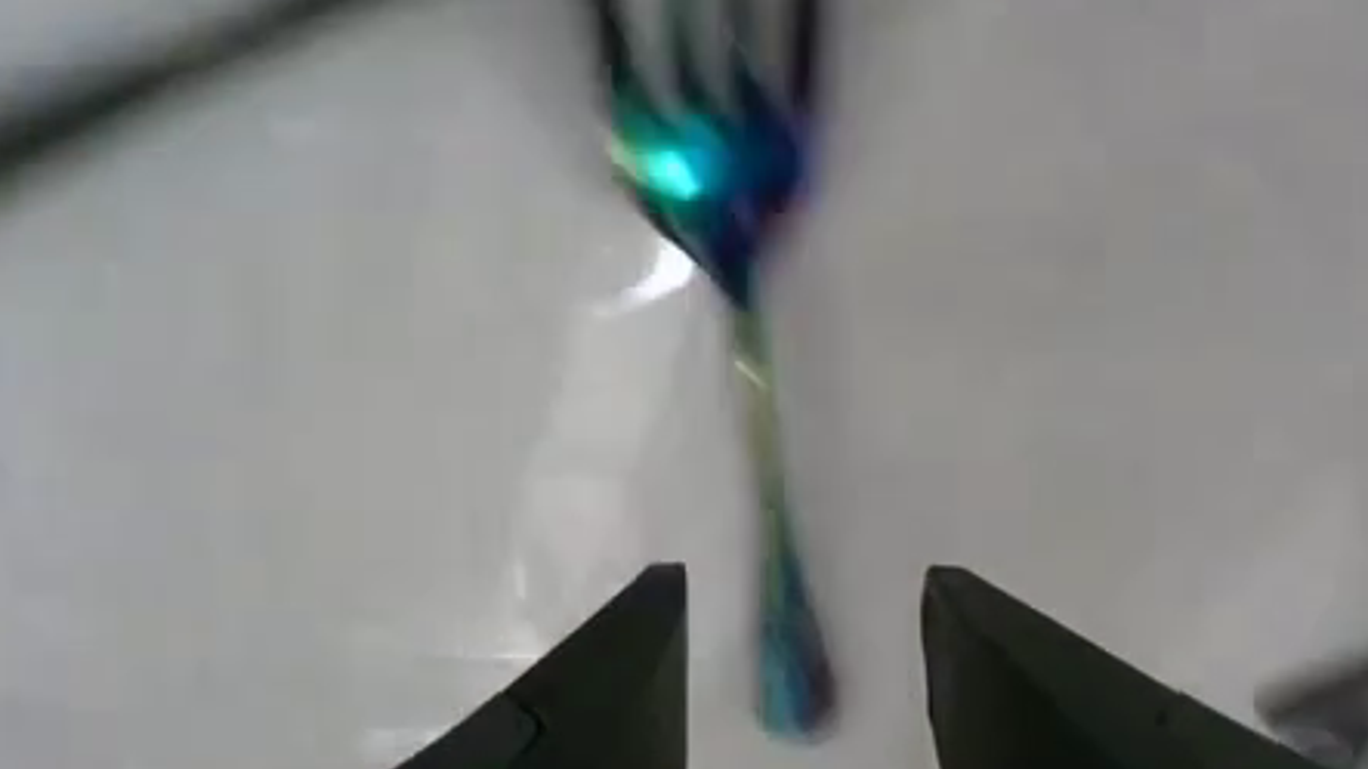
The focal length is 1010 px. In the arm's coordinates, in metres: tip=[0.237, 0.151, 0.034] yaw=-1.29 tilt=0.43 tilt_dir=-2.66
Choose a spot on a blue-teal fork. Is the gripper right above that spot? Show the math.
Blue-teal fork: pixel (742, 331)
Where the gripper would land: (766, 371)
Gap right in the picture ≈ -0.003 m
Gap up in the picture ≈ 0.007 m
Picture right, in the arm's axes = (cos(yaw), sin(yaw)) = (cos(-1.29), sin(-1.29)) = (0.277, -0.961)
Picture up, in the arm's axes = (-sin(yaw), cos(yaw)) = (0.961, 0.277)
Move = gap right * picture right + gap up * picture up = -0.003 * (0.277, -0.961) + 0.007 * (0.961, 0.277) = (0.006, 0.005) m
Goal = tip + move = (0.237, 0.151) + (0.006, 0.005) = (0.243, 0.156) m
Distance to move = sqrt(0.006^2 + 0.005^2) = 0.008 m
Lined up (within 0.02 m)? 0.008 < 0.02, so yes
